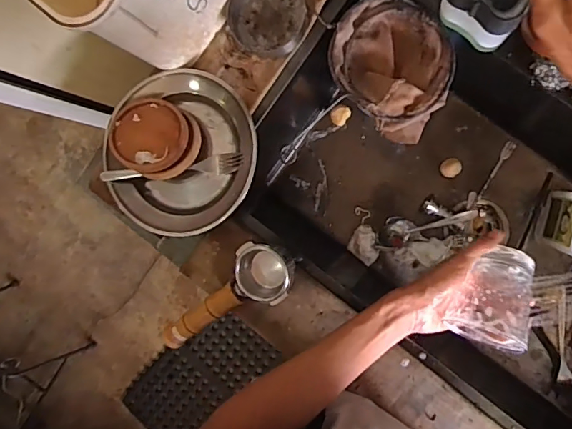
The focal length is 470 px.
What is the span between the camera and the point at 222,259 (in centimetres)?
64.6

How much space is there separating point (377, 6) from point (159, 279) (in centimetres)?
139.9

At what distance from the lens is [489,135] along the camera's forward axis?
2.529 feet

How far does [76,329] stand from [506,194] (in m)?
1.683

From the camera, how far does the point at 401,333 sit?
0.540 m

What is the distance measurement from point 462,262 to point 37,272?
5.809ft

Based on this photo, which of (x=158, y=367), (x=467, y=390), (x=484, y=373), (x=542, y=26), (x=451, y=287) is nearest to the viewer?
(x=542, y=26)

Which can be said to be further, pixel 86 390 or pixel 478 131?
pixel 86 390

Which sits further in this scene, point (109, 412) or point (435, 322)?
point (109, 412)

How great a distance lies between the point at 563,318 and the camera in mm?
765

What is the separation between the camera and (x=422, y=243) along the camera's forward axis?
0.796m

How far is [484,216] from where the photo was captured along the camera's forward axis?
0.784 m

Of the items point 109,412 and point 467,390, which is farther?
point 109,412

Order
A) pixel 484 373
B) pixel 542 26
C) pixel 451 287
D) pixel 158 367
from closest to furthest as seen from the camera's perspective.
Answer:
pixel 542 26, pixel 451 287, pixel 484 373, pixel 158 367

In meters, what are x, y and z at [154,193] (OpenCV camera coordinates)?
(-0.180, -0.029, 0.665)

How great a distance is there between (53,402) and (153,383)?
387mm

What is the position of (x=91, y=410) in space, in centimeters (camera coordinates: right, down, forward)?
(-72.5, 73.4, 183.4)

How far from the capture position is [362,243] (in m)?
0.815

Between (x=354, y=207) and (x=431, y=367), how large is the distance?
0.321 meters

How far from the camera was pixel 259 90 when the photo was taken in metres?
0.635

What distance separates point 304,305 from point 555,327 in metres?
0.464

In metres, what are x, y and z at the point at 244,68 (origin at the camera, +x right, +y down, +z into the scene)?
(-0.055, -0.195, 0.634)

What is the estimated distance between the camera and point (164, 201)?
2.193 feet
